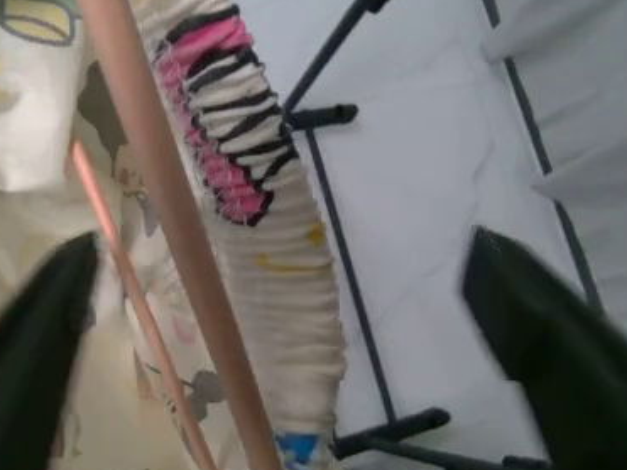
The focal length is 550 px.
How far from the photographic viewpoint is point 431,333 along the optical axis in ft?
4.108

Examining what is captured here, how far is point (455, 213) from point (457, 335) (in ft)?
0.932

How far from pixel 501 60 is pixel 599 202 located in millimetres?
425

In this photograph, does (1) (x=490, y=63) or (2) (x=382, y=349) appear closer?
(2) (x=382, y=349)

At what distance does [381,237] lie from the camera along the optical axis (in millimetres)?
1266

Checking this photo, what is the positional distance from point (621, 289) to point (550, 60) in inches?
22.19

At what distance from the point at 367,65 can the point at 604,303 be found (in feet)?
2.626

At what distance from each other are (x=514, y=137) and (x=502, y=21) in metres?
0.279

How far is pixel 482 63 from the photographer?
1.461 metres

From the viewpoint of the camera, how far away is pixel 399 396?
1.194 m

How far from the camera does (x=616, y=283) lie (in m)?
1.357

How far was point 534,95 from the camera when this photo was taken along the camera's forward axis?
1446 millimetres

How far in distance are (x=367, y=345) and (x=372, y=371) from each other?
0.054 m

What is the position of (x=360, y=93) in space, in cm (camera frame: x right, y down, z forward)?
(10.7, -33.3, 133.5)

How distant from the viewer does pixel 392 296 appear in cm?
124.2

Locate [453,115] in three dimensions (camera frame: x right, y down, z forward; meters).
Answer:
(0.335, -0.289, 1.400)

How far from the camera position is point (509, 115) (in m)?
1.452

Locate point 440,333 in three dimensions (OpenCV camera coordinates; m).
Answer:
(0.278, 0.221, 1.258)

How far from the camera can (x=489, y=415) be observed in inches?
49.30
